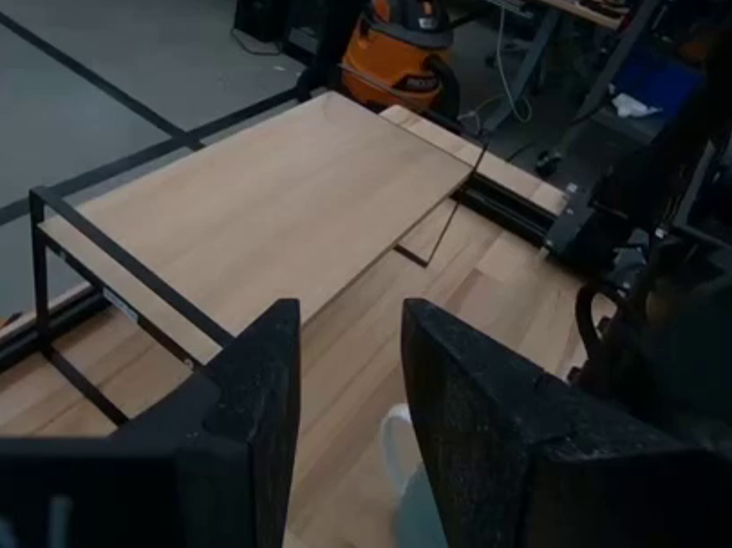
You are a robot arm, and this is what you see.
how do i move the hand so it points straight at the handle seen at (387, 445), left/right and up/down
Answer in a sentence. Answer: You point straight at the handle seen at (387, 445) after moving 5.8 centimeters to the right and 28.8 centimeters down.
How much farther forward along the approach axis is the handle seen at (387, 445) than the fingertips? Answer in a sentence. Answer: For the fingertips to be even with the handle seen at (387, 445), the arm must advance 30.8 centimeters.
